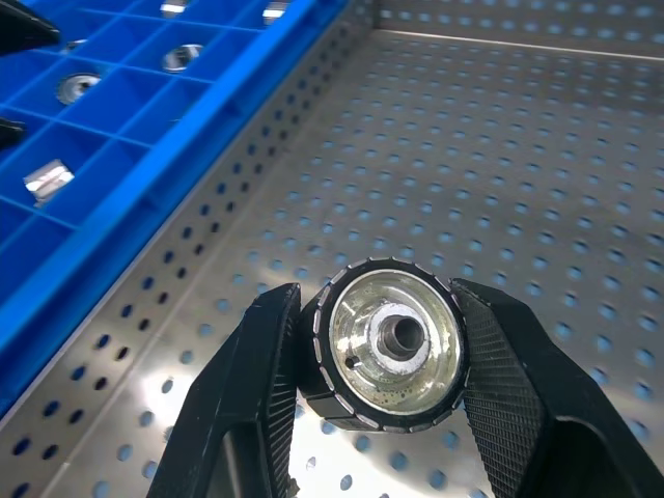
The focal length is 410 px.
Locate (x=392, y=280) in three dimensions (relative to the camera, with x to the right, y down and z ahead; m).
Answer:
(0.015, 0.007, 0.094)

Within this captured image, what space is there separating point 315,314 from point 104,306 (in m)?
0.14

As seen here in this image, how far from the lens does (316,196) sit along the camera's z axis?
0.854 ft

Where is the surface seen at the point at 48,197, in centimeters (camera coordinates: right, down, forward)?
(-15.7, -2.9, 23.0)

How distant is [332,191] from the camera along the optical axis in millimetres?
261

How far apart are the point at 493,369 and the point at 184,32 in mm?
329

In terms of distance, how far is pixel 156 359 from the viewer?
211 millimetres

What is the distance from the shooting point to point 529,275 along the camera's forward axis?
0.21 meters

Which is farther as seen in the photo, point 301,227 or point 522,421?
point 301,227

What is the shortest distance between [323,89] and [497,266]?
0.17 m

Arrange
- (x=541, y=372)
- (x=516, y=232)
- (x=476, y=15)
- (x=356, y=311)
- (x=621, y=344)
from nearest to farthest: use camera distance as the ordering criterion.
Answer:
(x=541, y=372) < (x=356, y=311) < (x=621, y=344) < (x=516, y=232) < (x=476, y=15)

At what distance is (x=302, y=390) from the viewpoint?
0.297ft

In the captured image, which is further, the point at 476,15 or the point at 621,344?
the point at 476,15

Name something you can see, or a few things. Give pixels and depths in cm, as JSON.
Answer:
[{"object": "metal roller", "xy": [386, 343], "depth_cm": 8.6}]

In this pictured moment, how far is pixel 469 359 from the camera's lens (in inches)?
3.46

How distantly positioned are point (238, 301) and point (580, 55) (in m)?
0.31

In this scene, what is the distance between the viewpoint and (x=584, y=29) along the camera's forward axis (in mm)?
297

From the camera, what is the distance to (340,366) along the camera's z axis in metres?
0.08
